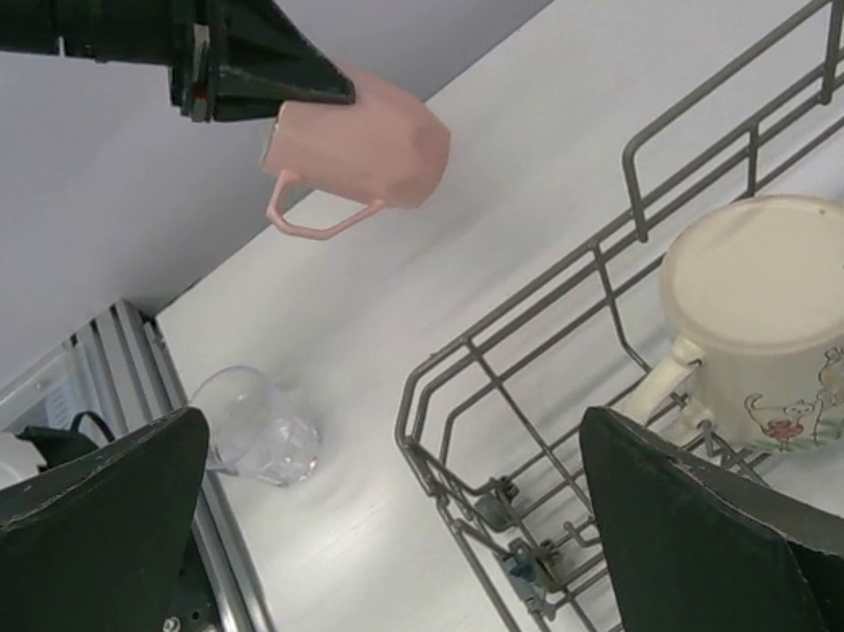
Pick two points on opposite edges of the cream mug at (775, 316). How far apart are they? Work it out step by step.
True span ~ 14.3 cm
Endpoints: (775, 195), (775, 452)
Span in pixels = 452 - 195 = 257 px
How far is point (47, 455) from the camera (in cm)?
45.6
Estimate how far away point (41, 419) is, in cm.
70.4
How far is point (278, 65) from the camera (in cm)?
35.2
